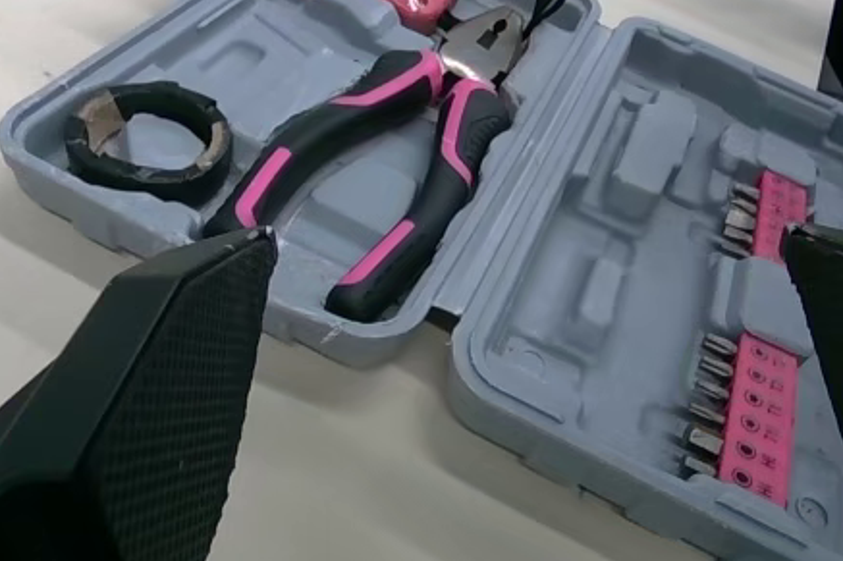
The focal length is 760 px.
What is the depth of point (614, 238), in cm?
22.9
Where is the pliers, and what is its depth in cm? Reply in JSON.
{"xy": [460, 76], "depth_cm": 25.6}
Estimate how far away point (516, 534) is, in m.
0.167
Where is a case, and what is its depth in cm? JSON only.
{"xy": [579, 280], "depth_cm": 21.3}
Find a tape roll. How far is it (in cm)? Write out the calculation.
Location: (108, 110)
Edges: (67, 119), (229, 154)
Apparent span = sqrt((229 - 67)^2 + (154 - 119)^2) = 166 px
Actual span: about 4.3 cm
Distance = focal length * actual span / apparent span = 760 * 4.3 / 166 = 19.7 cm
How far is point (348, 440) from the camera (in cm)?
17.4
